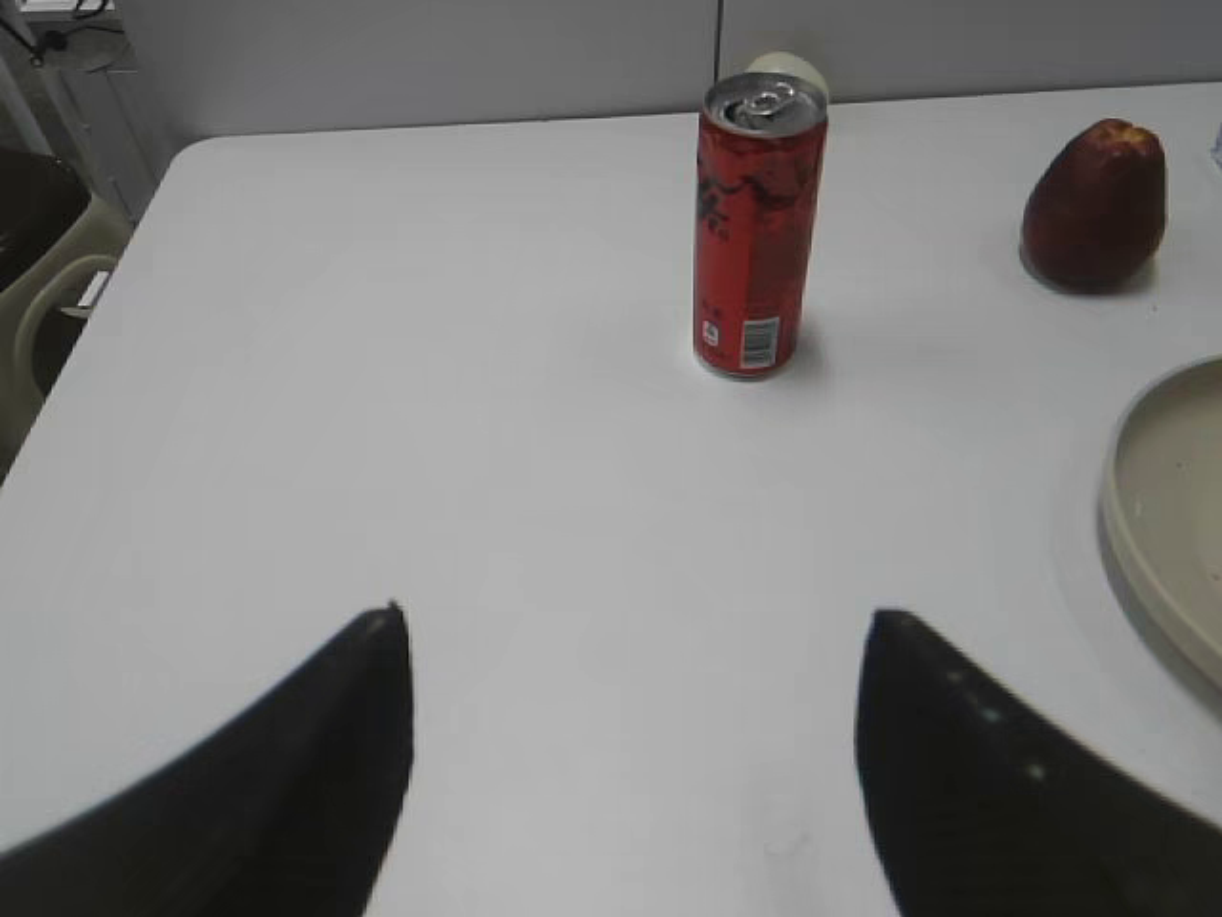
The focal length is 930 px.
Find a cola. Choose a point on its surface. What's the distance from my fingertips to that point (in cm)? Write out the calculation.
Where the fingertips would meet: at (633, 685), depth ≈ 12.0 cm
Cola: at (757, 226), depth ≈ 42.4 cm
Forward = object depth − fingertip depth = 42.4 − 12.0 = 30.4 cm
Right of the fingertips ≈ 6.1 cm
Down from the fingertips ≈ -12.6 cm
Total distance = √(forward² + right² + down²) = √(30.4² + 6.1² + (-12.6)²) = 33.5 cm
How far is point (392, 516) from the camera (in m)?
0.44
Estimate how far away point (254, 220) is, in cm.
60.7
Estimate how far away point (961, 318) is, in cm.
52.7
